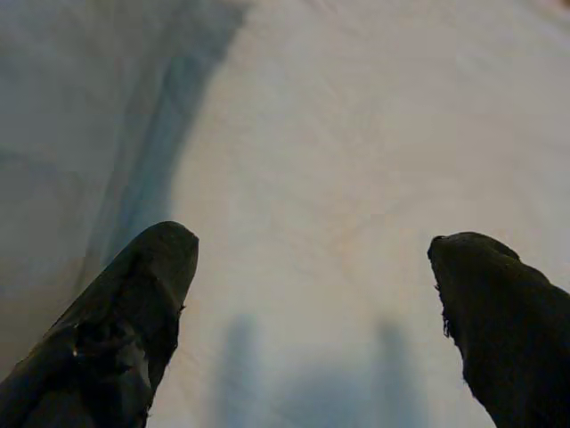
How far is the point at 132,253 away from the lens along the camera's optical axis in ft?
0.260

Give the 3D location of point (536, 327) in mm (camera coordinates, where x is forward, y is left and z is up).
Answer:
(64, -44, -21)

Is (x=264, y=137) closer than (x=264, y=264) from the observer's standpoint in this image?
No

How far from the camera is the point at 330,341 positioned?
0.210 m

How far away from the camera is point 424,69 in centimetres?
34.3

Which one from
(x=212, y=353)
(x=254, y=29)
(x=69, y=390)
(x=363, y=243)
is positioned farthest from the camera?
(x=254, y=29)

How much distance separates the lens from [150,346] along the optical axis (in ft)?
0.228

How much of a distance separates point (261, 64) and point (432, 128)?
162mm

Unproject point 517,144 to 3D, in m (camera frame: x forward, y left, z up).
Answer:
(0.296, -0.189, 0.053)

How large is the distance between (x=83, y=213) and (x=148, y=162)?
0.187 feet

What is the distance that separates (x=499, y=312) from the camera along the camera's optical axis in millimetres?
72

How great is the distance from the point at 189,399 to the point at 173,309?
0.457 ft

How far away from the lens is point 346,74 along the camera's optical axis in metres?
0.333

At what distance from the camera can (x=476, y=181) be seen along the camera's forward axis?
0.899 ft

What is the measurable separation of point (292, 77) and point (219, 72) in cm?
6.5

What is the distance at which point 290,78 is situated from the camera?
0.326 meters

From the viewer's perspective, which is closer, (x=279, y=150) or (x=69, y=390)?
(x=69, y=390)

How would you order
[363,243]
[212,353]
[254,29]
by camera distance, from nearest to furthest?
[212,353], [363,243], [254,29]

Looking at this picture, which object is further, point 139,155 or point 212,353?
point 139,155

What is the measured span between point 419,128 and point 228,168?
0.161 m

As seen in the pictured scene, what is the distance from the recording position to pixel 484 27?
38.4 cm

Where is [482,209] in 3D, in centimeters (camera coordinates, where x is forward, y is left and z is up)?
(26.1, -14.1, 0.0)

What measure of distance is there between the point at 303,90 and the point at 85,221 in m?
0.201
